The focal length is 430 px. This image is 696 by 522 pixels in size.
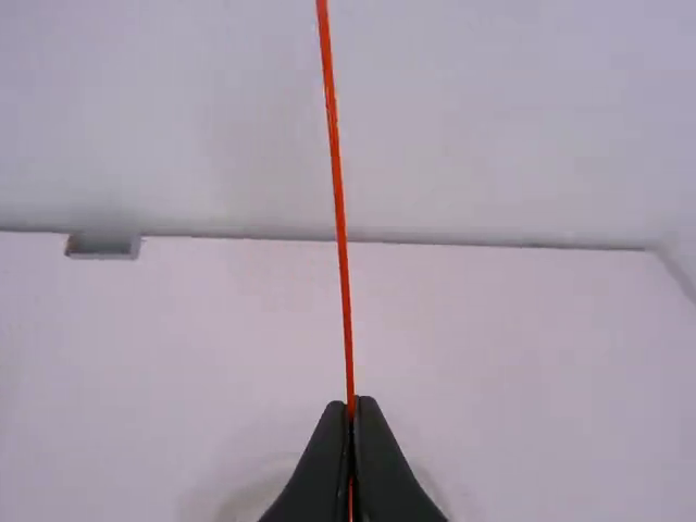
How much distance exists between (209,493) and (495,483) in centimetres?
25.2

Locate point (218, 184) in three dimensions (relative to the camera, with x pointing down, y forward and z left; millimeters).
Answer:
(-83, 434, 134)

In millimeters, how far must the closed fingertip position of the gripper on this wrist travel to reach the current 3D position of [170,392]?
316

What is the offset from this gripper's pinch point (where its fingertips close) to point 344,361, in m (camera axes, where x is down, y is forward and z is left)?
(0.060, 0.331, 0.006)

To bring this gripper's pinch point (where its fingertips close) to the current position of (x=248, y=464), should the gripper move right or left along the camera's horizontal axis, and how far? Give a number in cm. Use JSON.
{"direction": "left", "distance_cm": 8.2}

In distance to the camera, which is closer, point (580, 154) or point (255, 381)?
point (255, 381)

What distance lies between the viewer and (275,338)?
421 mm

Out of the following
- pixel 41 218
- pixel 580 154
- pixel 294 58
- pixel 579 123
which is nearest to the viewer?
pixel 294 58

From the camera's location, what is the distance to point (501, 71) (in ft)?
1.33

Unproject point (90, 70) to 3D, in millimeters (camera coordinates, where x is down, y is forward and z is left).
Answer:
(-150, 324, 199)

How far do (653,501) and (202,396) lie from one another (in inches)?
17.80

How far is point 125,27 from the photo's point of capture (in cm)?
30.7

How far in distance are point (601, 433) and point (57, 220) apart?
0.61 metres

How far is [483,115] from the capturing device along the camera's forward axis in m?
0.44

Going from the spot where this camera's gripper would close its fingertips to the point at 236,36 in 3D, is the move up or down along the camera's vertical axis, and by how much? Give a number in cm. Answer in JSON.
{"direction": "up", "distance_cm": 21.3}

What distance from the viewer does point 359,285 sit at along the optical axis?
1.617ft

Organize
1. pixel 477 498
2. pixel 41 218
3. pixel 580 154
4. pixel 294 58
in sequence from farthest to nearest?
pixel 580 154, pixel 41 218, pixel 477 498, pixel 294 58

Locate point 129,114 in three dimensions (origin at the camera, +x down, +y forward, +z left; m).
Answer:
(-0.128, 0.358, 0.186)

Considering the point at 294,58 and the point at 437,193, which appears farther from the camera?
the point at 437,193

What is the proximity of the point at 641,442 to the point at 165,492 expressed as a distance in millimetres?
483

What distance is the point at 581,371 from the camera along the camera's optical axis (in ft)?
1.65

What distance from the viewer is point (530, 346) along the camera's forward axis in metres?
0.51

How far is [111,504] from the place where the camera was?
0.30m

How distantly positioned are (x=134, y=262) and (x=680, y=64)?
60.1cm

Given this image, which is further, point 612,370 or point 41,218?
point 612,370

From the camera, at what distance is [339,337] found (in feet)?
1.45

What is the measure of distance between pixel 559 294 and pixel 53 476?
0.58 m
